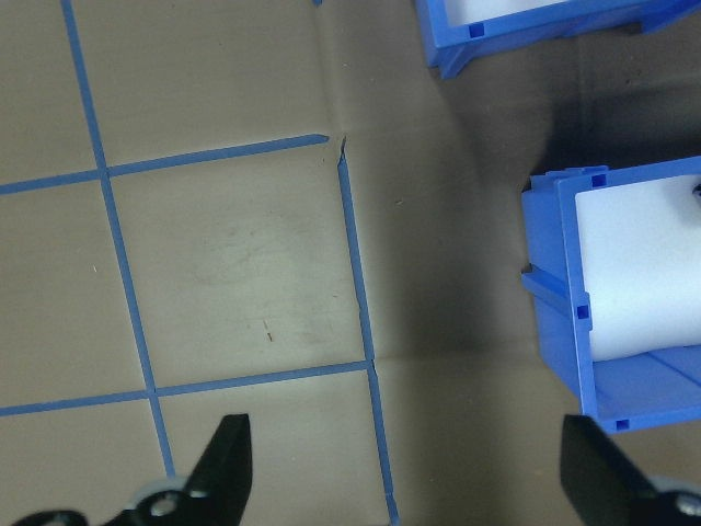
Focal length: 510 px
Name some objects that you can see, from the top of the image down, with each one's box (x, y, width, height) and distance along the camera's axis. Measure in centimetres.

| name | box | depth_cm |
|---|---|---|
| blue plastic bin | [416, 0, 285, 79] | 35.2 |
| blue plastic bin | [522, 157, 179, 276] | 43.8 |
| white paper sheet | [576, 175, 125, 186] | 48.7 |

